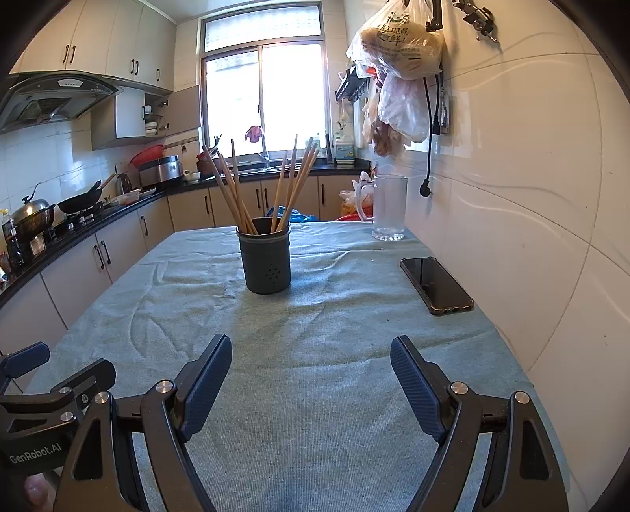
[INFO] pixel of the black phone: (435, 284)
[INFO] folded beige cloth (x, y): No folded beige cloth in this image
